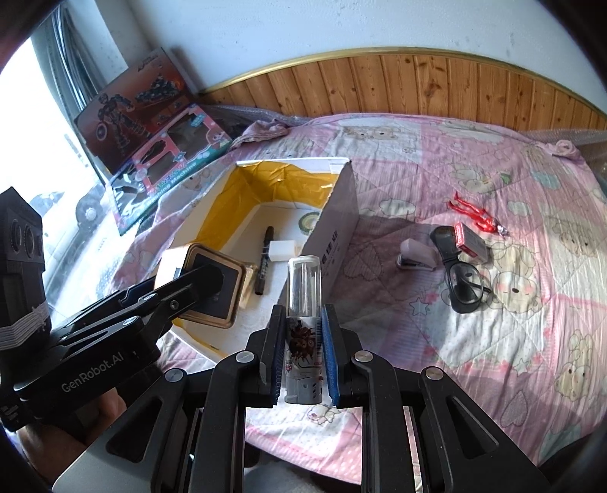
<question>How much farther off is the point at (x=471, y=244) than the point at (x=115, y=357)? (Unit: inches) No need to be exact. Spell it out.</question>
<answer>eight inches</answer>
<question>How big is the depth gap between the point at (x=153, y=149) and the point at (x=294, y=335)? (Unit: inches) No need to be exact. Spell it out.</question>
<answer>twenty-two inches</answer>
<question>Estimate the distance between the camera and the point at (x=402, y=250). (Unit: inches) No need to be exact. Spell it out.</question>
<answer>twelve inches</answer>
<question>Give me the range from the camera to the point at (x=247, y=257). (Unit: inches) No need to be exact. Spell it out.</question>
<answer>seventeen inches</answer>
